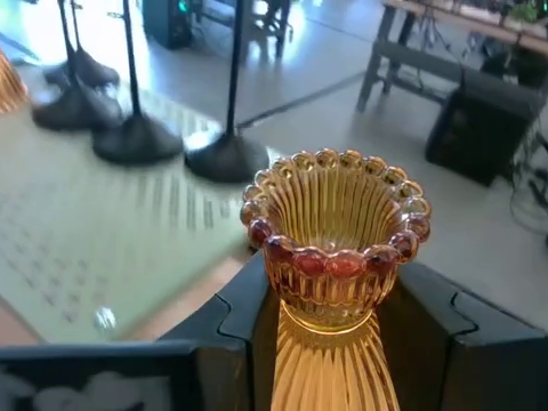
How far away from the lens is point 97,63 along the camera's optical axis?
15.02 inches

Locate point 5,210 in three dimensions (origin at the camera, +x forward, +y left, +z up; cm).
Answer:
(23.2, 16.2, -0.3)

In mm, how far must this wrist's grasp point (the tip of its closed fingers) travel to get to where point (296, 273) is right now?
41

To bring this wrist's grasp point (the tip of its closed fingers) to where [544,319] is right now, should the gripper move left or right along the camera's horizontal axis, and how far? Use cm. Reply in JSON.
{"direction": "right", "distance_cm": 114.1}

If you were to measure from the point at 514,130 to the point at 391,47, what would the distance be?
3.441ft

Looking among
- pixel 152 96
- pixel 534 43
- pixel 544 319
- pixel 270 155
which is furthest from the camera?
pixel 534 43

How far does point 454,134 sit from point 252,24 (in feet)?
7.316

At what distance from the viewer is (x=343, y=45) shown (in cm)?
438.7

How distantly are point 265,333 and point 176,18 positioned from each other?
3.763 meters

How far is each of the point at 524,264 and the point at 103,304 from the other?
2.088 metres

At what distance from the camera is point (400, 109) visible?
3.115 metres

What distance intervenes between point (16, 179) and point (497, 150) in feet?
8.047

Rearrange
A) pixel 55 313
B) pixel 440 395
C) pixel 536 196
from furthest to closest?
1. pixel 536 196
2. pixel 55 313
3. pixel 440 395

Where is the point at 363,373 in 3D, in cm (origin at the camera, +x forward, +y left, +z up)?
(9.3, -2.3, -4.3)

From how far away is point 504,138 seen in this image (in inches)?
82.77

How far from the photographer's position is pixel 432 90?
2747 millimetres

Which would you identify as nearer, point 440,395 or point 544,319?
point 440,395

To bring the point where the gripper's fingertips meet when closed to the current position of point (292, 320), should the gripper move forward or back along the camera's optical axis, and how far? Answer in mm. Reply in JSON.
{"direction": "back", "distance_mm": 19}

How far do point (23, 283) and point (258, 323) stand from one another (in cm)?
17.9

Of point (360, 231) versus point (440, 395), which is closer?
point (440, 395)

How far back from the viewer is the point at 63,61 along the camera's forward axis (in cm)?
38.0

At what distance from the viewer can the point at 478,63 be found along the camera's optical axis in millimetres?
2542

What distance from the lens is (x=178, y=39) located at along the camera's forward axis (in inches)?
135.35

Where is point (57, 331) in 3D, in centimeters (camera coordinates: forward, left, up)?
(17.8, 10.1, -5.9)

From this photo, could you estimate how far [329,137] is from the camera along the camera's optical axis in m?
2.542

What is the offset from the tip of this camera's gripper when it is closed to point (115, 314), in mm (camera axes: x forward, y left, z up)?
(81, 96, -37)

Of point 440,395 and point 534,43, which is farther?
point 534,43
